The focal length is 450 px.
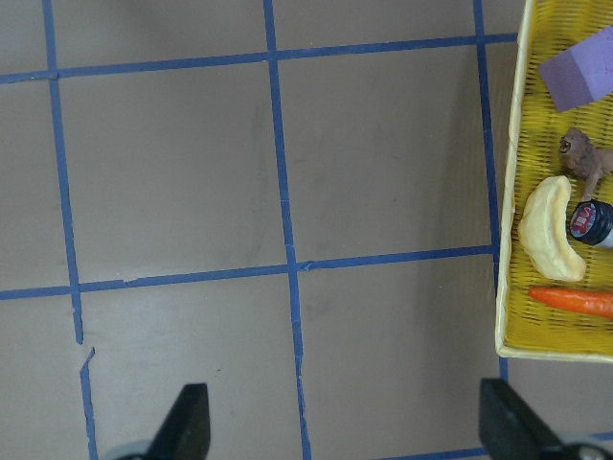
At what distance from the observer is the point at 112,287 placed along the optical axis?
0.501 metres

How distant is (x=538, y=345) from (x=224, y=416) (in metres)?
0.349

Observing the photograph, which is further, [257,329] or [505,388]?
[257,329]

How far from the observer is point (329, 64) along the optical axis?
1.632 ft

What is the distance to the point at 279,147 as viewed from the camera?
1.640ft

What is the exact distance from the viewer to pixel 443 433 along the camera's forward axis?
520 millimetres

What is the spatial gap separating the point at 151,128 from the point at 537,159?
434mm

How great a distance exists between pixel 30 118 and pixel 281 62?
0.933 feet

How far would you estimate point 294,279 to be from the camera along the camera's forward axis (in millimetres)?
507

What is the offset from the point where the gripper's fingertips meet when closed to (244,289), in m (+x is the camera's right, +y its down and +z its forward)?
(-0.084, 0.008, 0.345)

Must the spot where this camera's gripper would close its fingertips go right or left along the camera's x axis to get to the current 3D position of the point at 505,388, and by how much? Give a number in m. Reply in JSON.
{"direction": "right", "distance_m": 0.048}

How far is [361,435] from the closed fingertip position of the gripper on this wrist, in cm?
40.2

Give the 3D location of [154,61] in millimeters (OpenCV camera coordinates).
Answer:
(-169, -188, 491)

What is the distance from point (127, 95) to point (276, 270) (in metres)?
0.255

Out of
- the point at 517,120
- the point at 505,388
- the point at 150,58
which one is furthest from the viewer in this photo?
the point at 150,58

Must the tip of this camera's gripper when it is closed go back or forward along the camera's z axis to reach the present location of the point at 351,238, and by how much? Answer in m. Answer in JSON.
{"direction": "forward", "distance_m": 0.347}

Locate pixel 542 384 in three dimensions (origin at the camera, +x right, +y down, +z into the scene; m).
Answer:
(0.276, 0.180, 0.522)

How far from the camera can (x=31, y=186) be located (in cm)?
49.3

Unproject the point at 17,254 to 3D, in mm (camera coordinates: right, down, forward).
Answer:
(-325, 25, 496)

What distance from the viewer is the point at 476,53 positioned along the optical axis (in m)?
0.503

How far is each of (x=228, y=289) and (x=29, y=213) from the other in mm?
237

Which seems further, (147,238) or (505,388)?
(147,238)

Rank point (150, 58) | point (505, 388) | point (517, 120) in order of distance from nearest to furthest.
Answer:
point (505, 388) → point (517, 120) → point (150, 58)

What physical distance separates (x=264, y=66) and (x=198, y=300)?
0.273 metres

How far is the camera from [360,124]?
502 millimetres

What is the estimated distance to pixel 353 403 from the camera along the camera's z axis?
0.515m

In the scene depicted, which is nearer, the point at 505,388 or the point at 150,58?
the point at 505,388
